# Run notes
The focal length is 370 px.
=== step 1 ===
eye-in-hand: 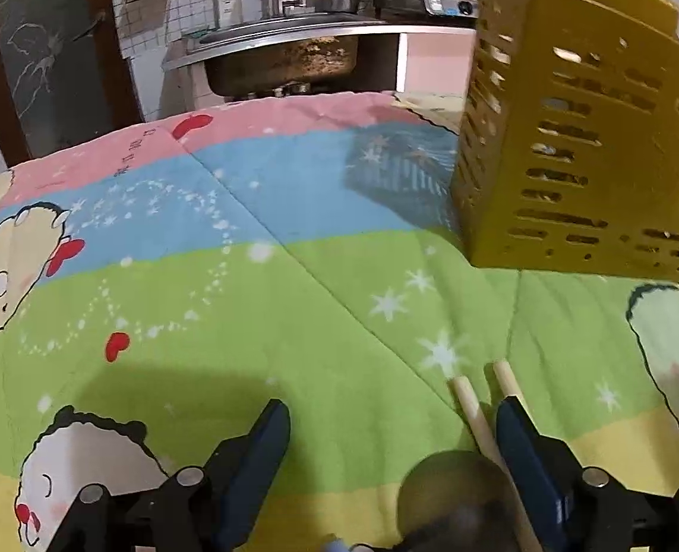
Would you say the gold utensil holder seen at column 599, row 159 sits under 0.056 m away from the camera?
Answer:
No
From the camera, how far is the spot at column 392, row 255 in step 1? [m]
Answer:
Close to 0.169 m.
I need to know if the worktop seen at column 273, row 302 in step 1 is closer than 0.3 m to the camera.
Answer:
Yes
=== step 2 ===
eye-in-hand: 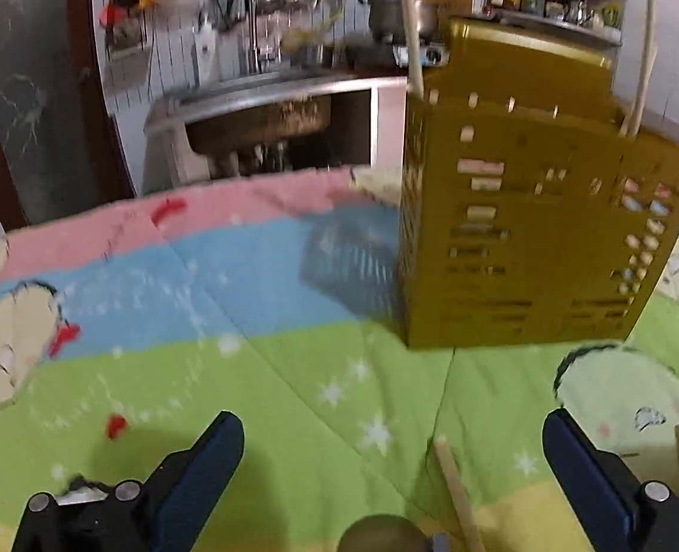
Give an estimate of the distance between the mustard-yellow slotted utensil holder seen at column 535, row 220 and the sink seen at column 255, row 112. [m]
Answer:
About 0.939 m, straight-line.
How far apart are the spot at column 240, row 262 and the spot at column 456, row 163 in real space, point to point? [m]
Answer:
They're about 0.171 m apart.
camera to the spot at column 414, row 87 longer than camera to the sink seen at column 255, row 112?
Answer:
No
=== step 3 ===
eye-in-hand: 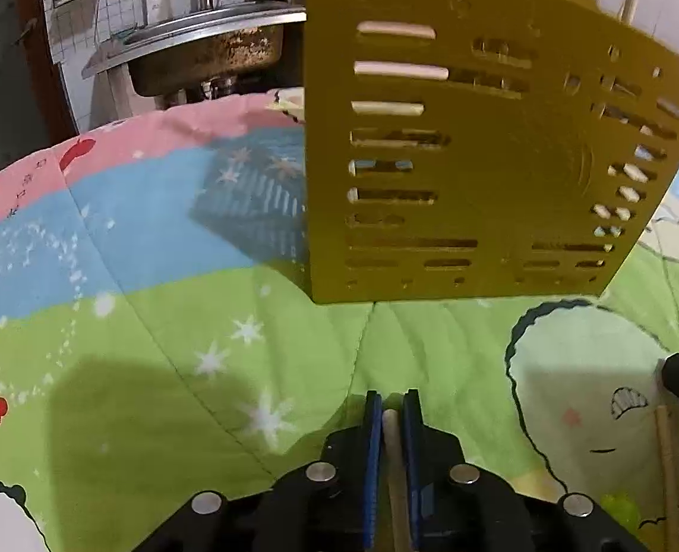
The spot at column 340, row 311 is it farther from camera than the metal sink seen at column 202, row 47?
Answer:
No
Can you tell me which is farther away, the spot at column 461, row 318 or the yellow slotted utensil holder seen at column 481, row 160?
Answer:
The spot at column 461, row 318 is the more distant one.
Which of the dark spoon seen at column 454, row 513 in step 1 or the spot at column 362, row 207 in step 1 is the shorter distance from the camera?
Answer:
Pretty sure it's the dark spoon seen at column 454, row 513 in step 1.
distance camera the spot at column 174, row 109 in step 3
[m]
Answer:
It's about 0.271 m away.
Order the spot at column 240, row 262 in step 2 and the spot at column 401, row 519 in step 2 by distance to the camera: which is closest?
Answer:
The spot at column 401, row 519 in step 2 is nearer the lens.
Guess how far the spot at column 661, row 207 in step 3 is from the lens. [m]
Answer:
0.208 m.
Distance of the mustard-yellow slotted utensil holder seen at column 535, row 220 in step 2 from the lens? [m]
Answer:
Roughly 0.142 m from the viewpoint.
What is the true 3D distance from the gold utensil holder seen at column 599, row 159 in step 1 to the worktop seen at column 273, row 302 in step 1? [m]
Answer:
Somewhere around 0.150 m.
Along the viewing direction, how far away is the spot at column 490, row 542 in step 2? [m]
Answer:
Somewhere near 0.108 m.
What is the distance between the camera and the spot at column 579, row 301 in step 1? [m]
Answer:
0.143 m or so.
